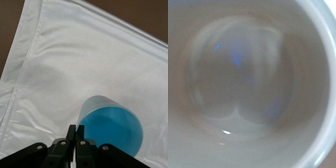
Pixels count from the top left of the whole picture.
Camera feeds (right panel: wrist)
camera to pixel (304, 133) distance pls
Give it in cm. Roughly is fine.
15 cm
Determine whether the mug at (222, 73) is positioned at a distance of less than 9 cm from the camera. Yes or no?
no
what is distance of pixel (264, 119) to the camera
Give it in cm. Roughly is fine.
18 cm
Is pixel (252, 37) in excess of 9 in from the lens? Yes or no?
no
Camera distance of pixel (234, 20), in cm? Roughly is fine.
17 cm
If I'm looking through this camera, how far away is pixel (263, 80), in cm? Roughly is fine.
18 cm
